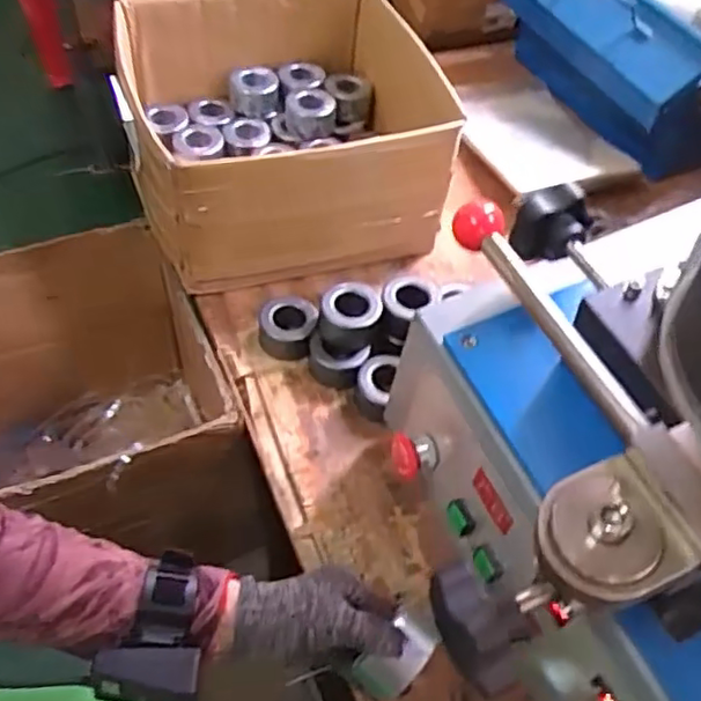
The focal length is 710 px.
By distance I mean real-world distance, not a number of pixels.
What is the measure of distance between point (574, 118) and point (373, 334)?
0.56 metres

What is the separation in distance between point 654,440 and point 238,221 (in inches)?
19.03

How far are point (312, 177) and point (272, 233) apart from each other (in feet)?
0.26

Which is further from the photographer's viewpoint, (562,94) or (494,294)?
(562,94)

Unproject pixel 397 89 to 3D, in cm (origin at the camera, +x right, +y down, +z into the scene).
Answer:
(6.3, -35.2, 96.3)

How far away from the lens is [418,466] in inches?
23.03

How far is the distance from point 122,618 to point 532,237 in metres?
0.39

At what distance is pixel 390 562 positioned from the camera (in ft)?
2.02

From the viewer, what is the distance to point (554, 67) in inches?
41.20

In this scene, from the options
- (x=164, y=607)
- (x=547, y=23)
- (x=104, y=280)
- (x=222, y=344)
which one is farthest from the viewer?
(x=547, y=23)

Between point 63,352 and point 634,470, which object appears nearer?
point 634,470

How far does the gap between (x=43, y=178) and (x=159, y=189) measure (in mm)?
1428

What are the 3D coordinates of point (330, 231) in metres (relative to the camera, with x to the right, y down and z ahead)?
(-0.022, -0.127, 0.766)

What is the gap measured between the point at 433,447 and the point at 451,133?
332 millimetres

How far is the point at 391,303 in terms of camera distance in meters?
0.72

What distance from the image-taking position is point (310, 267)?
2.645 feet

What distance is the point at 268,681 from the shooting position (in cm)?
110.9

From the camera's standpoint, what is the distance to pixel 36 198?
192.0cm

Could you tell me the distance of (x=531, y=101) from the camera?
3.475 feet

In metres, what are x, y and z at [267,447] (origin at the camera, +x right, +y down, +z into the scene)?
(-0.079, 0.092, 0.679)

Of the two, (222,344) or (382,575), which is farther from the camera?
(222,344)

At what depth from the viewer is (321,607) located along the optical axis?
0.50 m

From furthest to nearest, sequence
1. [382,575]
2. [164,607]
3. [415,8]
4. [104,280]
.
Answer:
[415,8]
[104,280]
[382,575]
[164,607]
